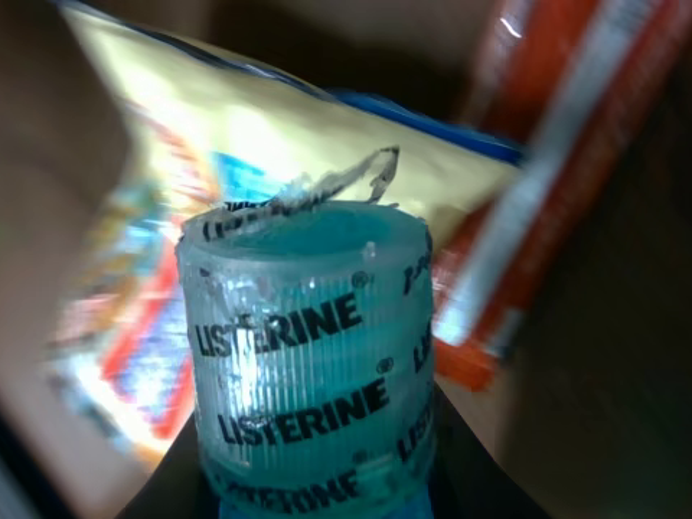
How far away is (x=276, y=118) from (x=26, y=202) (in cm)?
18.3

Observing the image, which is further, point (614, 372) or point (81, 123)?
point (81, 123)

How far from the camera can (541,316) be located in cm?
15.9

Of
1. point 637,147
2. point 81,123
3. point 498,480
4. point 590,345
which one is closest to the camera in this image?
point 498,480

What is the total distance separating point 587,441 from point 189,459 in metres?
0.149

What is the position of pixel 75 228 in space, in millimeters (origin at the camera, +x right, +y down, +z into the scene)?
(-138, -16, 226)

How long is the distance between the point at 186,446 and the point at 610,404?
0.472ft

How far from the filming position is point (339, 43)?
6.01 inches

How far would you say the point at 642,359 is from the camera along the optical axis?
0.498 ft

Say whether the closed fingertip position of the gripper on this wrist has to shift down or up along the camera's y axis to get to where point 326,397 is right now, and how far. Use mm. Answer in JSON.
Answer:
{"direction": "up", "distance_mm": 17}

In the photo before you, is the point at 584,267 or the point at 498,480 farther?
the point at 584,267

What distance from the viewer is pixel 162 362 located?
6.58 inches

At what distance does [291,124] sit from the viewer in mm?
129

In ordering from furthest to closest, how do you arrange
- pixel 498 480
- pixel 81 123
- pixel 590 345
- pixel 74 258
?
pixel 74 258 > pixel 81 123 > pixel 590 345 > pixel 498 480

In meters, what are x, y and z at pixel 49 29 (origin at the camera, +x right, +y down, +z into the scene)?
(-0.131, -0.102, 0.193)

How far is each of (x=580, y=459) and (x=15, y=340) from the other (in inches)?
12.30

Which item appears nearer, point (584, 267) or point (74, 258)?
point (584, 267)

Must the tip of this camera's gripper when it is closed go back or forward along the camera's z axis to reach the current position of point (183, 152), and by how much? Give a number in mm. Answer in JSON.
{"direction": "forward", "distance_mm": 49}

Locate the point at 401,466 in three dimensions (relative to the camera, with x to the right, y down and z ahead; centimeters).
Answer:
(0.7, 2.8, 6.5)

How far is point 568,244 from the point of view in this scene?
0.488ft

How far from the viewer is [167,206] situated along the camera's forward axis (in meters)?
0.162

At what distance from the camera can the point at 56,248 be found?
23.6 centimetres

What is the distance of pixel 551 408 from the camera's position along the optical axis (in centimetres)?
16.7

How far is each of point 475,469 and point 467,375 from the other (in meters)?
0.105

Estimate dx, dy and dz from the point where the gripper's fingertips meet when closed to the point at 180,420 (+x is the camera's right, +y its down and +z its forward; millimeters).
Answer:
(-51, 24, 70)

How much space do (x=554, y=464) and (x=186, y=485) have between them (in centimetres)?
15.4

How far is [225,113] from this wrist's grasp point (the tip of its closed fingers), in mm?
90
